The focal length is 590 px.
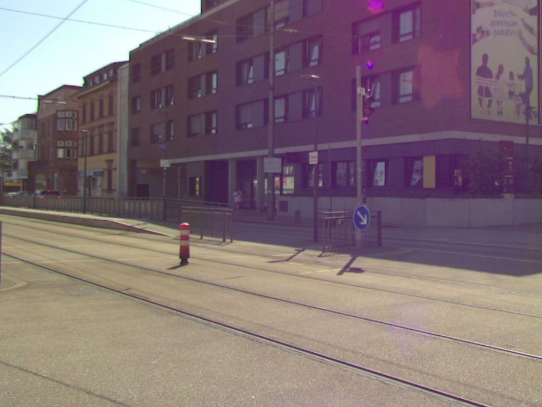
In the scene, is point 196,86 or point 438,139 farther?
point 196,86

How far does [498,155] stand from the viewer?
23.4m

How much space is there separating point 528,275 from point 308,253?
596 centimetres

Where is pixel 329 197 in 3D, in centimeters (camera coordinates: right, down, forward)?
(307, -33, 3064)

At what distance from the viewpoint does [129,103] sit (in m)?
57.9

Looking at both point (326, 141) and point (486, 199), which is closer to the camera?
point (486, 199)

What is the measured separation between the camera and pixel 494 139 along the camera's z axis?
25816 millimetres

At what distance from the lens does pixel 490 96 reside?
84.8 feet

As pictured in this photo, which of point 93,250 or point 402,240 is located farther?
point 402,240

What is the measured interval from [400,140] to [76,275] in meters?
18.9

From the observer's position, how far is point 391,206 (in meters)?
26.2

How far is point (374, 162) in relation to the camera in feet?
97.1

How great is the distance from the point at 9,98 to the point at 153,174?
34327mm

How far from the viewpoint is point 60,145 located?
254 feet

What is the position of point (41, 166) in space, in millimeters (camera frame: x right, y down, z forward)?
(-30545, -4919, 84353)

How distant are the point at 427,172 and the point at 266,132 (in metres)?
13.9

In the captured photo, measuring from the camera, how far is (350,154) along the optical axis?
30530 millimetres

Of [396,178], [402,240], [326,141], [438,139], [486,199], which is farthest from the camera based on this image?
[326,141]

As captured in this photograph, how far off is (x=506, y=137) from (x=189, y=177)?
26989 mm

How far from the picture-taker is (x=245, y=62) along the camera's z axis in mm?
39623

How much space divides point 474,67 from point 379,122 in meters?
5.34

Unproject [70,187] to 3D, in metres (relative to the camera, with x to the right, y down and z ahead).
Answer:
(-24.49, -2.10, 77.43)

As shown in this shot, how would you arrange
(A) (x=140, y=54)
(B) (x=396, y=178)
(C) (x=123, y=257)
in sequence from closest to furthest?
(C) (x=123, y=257), (B) (x=396, y=178), (A) (x=140, y=54)
